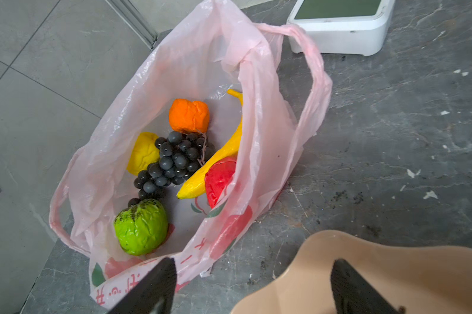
Query: If you want to line up with the green bumpy fruit, is it a left or a right move?
[a] left
[b] right
Result: a
Query: If you want to line up with the banana, is it a left or a right move?
[a] right
[b] left
Result: b
Query: How far forward, along the gripper's axis, is the banana from the tips of the jaws?
[a] 4.5 in
[b] 2.2 in
[c] 3.2 in
[d] 6.4 in
Result: d
